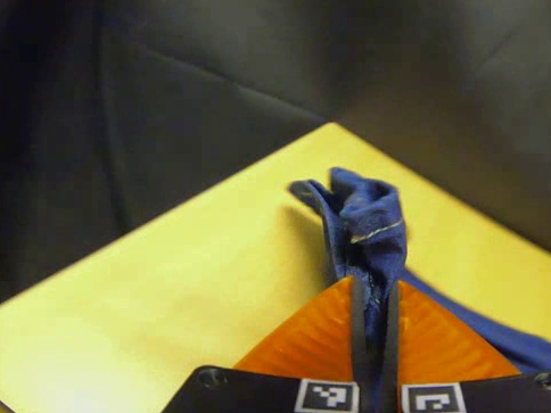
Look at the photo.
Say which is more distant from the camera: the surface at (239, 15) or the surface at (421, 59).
the surface at (239, 15)

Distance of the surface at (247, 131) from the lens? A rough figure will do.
about 0.57 m

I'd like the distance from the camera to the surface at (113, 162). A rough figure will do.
about 0.64 m

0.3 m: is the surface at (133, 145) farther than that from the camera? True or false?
true

